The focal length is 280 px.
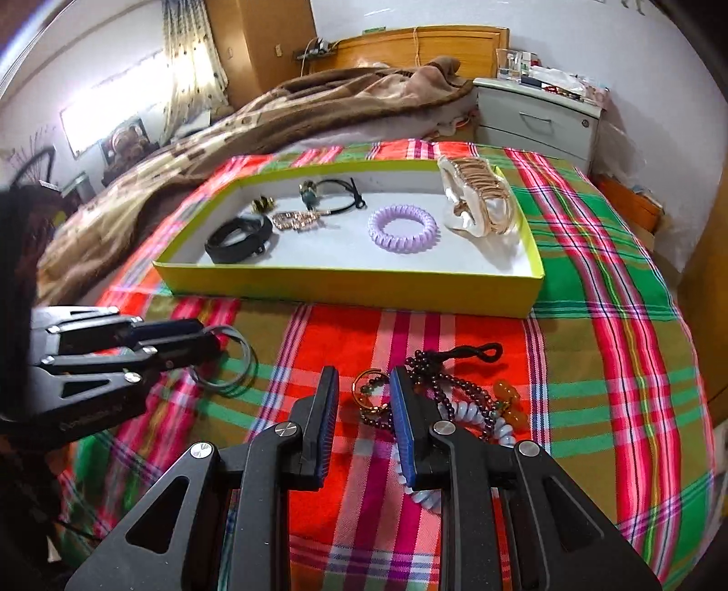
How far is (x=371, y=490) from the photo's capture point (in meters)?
0.100

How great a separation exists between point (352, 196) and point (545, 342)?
0.207 meters

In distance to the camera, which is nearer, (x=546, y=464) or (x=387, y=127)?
(x=546, y=464)

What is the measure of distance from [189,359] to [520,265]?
0.205 m

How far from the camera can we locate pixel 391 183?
0.813 feet

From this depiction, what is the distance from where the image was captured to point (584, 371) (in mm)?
115

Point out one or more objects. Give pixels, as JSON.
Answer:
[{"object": "bead bracelets", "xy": [473, 392]}]

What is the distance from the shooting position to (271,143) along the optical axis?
500 millimetres

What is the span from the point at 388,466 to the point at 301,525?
47 millimetres

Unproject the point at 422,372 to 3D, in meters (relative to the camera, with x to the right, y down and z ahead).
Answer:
(0.029, 0.032, 0.129)

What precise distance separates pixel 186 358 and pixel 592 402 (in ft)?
0.726

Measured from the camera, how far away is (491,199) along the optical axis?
0.153 metres

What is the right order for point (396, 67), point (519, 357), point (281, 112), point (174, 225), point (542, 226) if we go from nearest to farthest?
point (519, 357) < point (542, 226) < point (174, 225) < point (281, 112) < point (396, 67)

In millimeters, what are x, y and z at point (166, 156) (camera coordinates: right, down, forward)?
(-811, -619, 829)

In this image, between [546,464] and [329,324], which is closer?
[546,464]

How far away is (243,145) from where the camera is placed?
1.616 ft

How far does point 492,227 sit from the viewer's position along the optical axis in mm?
158

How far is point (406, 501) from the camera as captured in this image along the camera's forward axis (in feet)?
0.313
